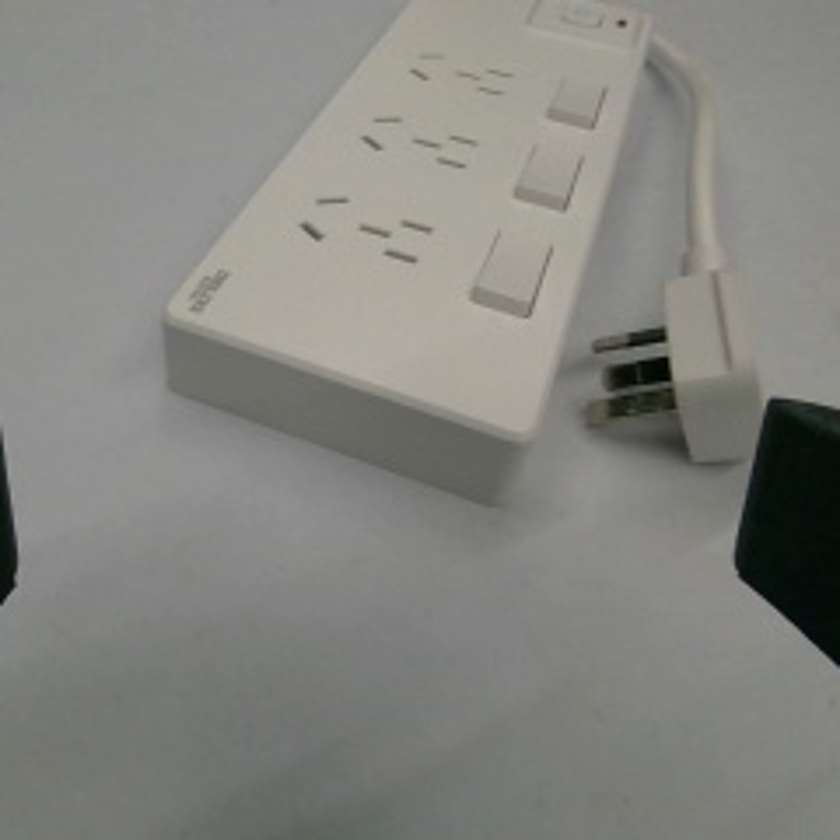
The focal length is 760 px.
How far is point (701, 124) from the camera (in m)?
0.223
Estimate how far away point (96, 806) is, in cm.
13.1
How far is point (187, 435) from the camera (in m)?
0.180
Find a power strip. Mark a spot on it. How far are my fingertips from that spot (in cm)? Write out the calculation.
Where the fingertips would meet: pixel (393, 434), depth ≈ 11.2 cm
Power strip: pixel (369, 313), depth ≈ 17.3 cm
Forward = object depth − fingertip depth = 17.3 − 11.2 = 6.1 cm
Right of the fingertips ≈ 0.0 cm
Down from the fingertips ≈ -2.6 cm
Distance = √(forward² + right² + down²) = √(6.1² + 0.0² + (-2.6)²) = 6.6 cm
